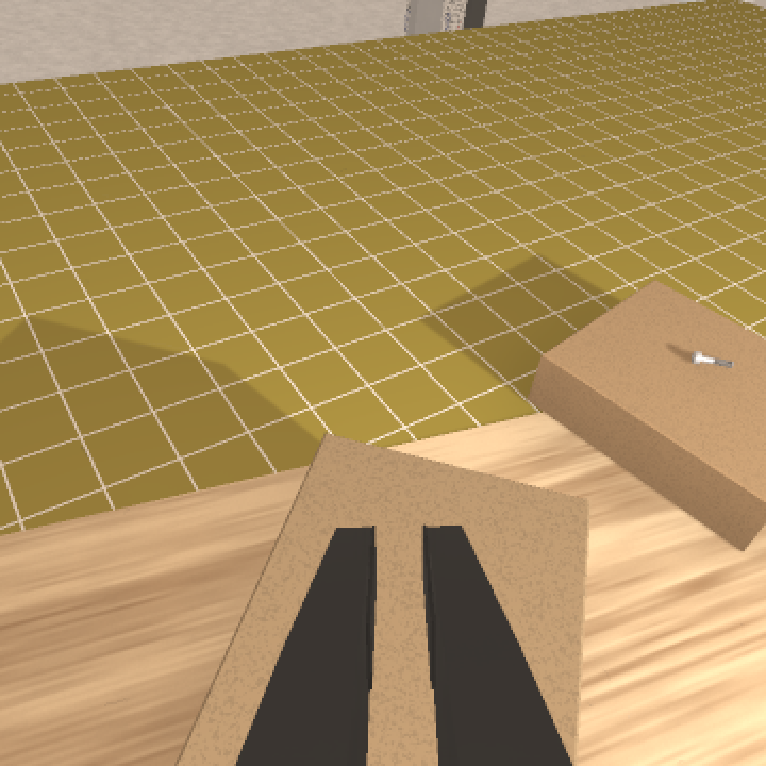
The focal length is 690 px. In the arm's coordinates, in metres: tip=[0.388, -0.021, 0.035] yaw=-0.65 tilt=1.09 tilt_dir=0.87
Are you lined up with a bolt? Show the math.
Bolt: pixel (709, 360)
Spot straight below the gripper: (381, 650)
Offset right in the picture ~ 0.146 m
Offset up in the picture ~ 0.155 m
Picture right, in the arm's axes = (cos(yaw), sin(yaw)) = (cos(-0.65), sin(-0.65)) = (0.796, -0.605)
Picture up, in the arm's axes = (-sin(yaw), cos(yaw)) = (0.605, 0.796)
Move = offset right * picture right + offset up * picture up = 0.146 * (0.796, -0.605) + 0.155 * (0.605, 0.796) = (0.210, 0.035) m
New position = tip + move = (0.388, -0.021) + (0.210, 0.035) = (0.598, 0.014) m
Distance to move = sqrt(0.210**2 + 0.035**2) = 0.213 m
Lined up (within 0.02 m)? 0.213 >= 0.02, so no
